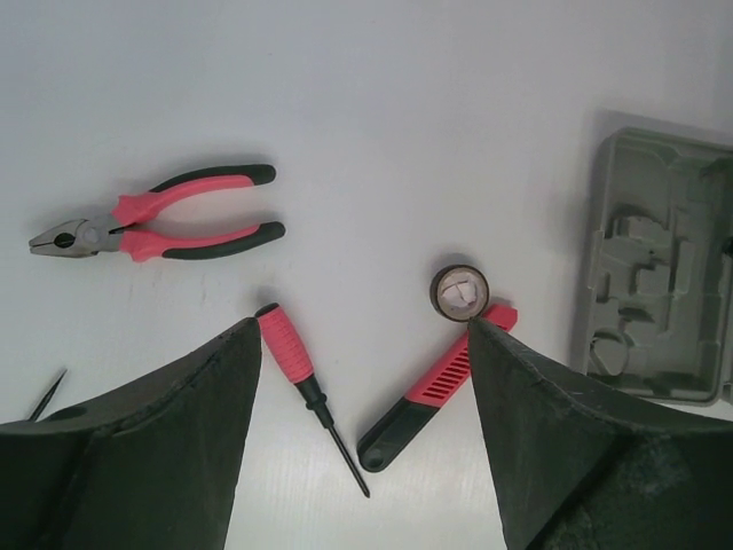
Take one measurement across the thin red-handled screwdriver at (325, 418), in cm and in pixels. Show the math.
Real size: about 16.2 cm
Endpoints: (264, 306), (368, 496)
Size in the image = sqrt((368 - 264)^2 + (496 - 306)^2) = 217 px
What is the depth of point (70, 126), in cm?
29.7
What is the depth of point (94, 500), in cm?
6.2
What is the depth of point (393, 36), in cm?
32.4
